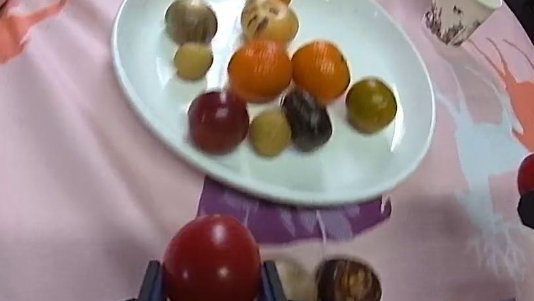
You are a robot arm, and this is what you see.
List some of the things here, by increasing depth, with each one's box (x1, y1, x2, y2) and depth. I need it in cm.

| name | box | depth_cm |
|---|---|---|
| small orange tomato | [228, 39, 292, 103] | 26.2 |
| small orange tomato | [292, 41, 351, 105] | 26.6 |
| green cherry tomato | [345, 78, 398, 134] | 26.8 |

